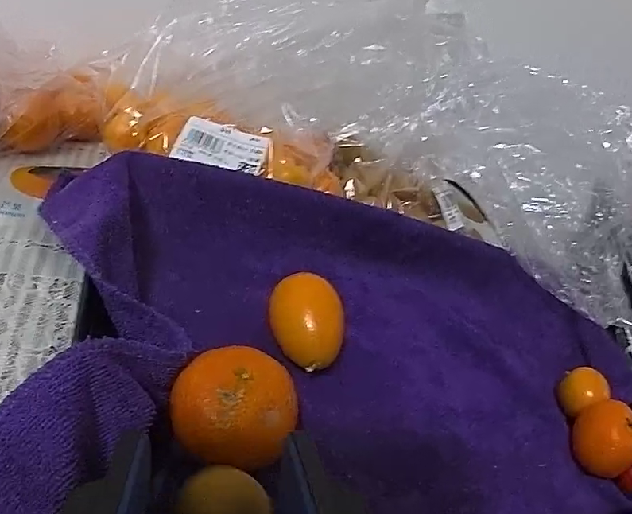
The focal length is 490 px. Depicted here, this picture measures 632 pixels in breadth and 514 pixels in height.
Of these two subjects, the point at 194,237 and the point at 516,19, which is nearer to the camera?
the point at 194,237

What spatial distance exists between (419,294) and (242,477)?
0.192 meters

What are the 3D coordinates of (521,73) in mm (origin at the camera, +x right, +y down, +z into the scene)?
(163, -142, 336)

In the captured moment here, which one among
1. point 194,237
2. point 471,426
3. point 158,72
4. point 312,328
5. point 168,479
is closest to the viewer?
point 168,479

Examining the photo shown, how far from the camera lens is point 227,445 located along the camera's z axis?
0.133 m

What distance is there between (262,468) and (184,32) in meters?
0.294

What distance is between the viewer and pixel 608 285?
13.65 inches

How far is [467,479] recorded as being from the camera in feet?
0.618

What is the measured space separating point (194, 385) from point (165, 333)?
1.13 inches

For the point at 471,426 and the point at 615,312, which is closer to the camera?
the point at 471,426

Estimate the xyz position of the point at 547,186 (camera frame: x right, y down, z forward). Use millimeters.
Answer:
(189, -60, 364)

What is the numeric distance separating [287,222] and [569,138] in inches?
9.42

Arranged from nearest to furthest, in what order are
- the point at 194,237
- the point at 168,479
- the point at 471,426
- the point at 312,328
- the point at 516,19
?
the point at 168,479 → the point at 312,328 → the point at 471,426 → the point at 194,237 → the point at 516,19

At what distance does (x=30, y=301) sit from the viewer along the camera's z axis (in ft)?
0.577

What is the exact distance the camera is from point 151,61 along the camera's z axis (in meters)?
0.306

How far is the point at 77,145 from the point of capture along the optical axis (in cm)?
30.2

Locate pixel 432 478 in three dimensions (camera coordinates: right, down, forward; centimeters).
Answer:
(5.1, 8.7, 18.1)

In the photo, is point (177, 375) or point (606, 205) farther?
point (606, 205)

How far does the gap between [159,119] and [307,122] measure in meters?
0.108

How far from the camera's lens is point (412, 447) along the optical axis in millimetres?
190

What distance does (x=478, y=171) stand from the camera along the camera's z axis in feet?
1.163

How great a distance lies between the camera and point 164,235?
0.229m

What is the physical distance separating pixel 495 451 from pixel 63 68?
37.0 centimetres
